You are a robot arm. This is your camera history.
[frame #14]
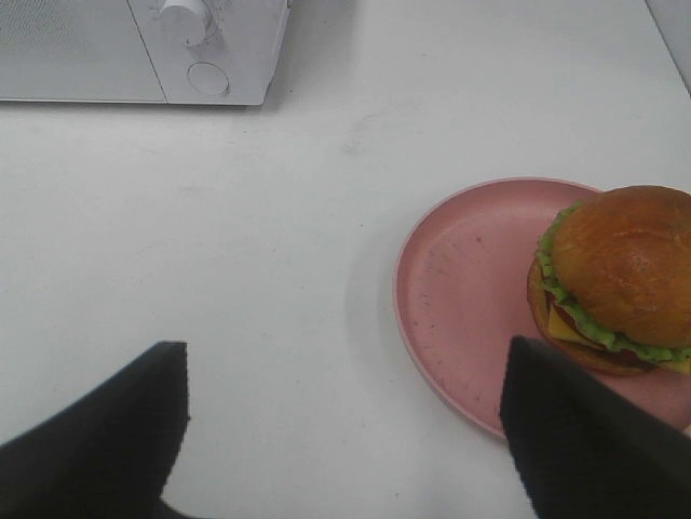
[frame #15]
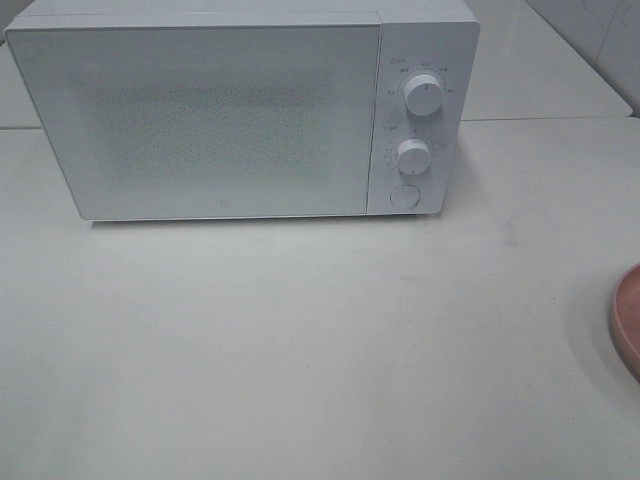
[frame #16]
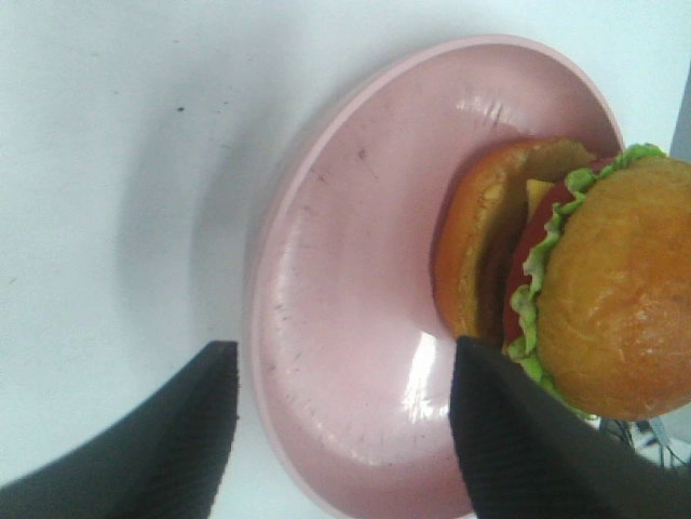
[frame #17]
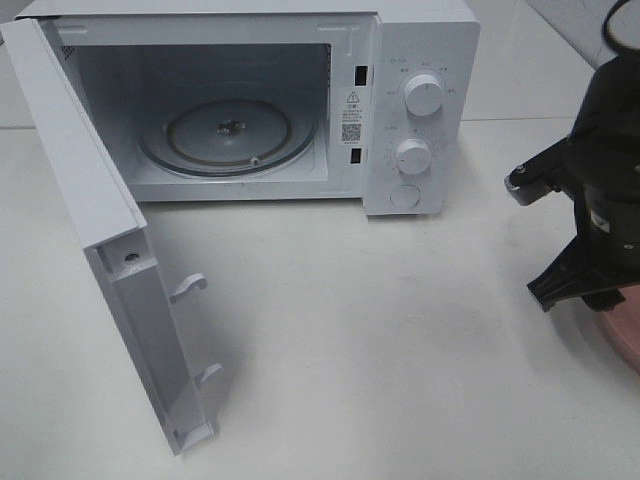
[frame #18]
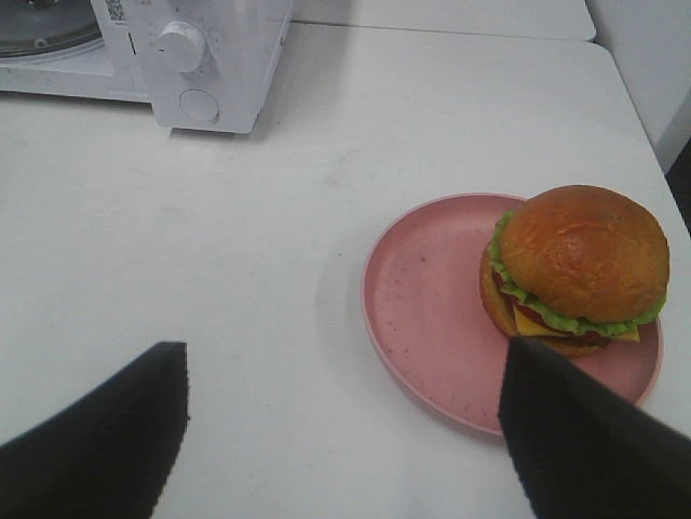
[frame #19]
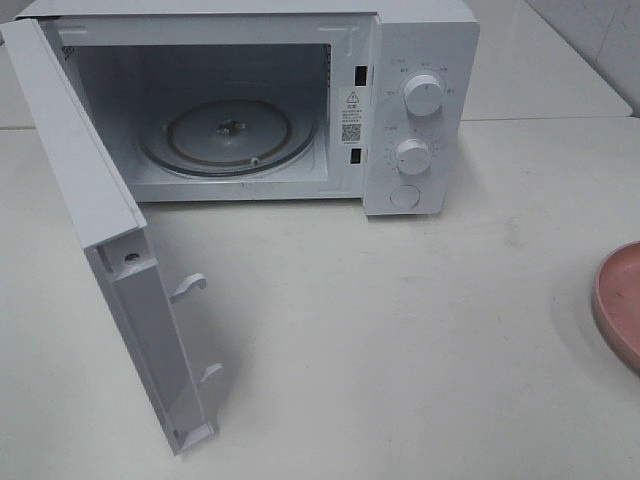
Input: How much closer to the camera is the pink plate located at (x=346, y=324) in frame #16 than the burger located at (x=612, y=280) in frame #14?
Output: 8.1 centimeters
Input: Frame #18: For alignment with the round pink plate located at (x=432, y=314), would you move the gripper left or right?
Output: right
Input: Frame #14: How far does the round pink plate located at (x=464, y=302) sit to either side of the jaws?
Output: right 9.1 centimeters
